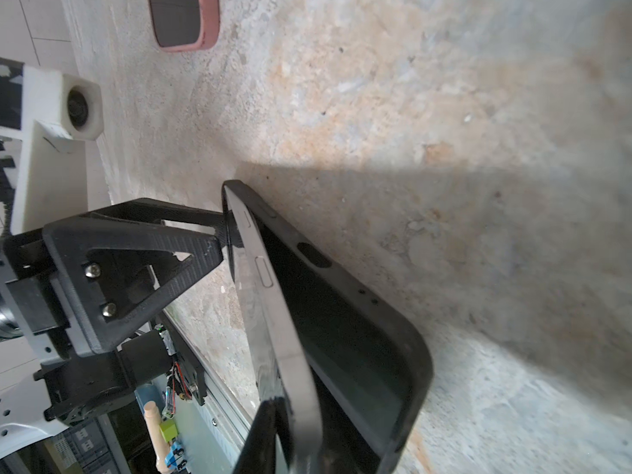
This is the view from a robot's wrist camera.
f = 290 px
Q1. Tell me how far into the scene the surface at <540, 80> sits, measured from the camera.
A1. 7.8 cm from the camera.

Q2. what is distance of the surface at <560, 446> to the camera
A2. Looks like 9.3 cm.

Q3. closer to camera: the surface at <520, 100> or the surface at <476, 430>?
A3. the surface at <520, 100>

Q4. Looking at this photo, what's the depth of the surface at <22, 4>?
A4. 41.7 cm from the camera.

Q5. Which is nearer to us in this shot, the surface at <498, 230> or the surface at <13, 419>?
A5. Should be the surface at <498, 230>.

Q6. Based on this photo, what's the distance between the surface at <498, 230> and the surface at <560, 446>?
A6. Close to 6.5 cm.

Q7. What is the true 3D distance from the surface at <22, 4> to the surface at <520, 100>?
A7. Roughly 67.7 cm in a straight line.

